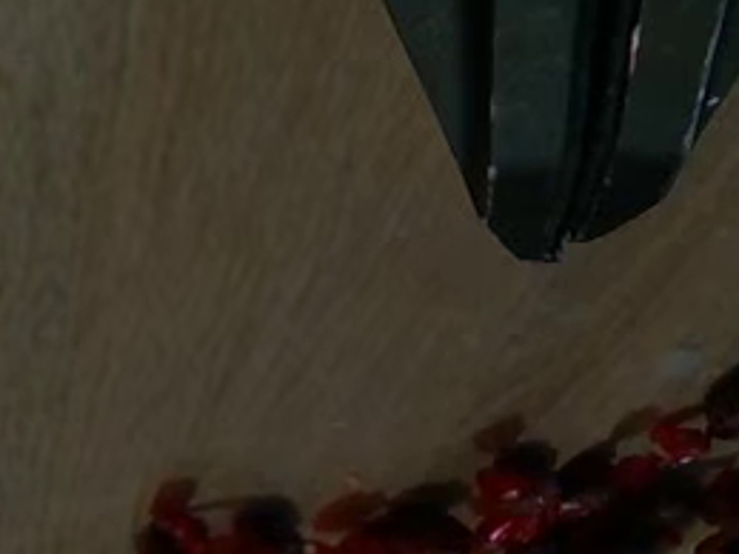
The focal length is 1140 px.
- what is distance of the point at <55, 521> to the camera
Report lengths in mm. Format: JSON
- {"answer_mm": 262}
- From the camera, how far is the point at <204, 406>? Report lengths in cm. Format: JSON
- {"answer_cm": 24.4}
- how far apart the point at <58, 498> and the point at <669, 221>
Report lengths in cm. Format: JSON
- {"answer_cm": 14.6}
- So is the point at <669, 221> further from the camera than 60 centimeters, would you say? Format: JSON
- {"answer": false}
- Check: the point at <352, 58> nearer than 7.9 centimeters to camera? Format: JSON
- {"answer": false}
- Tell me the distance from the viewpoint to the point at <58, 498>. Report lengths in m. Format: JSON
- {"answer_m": 0.255}
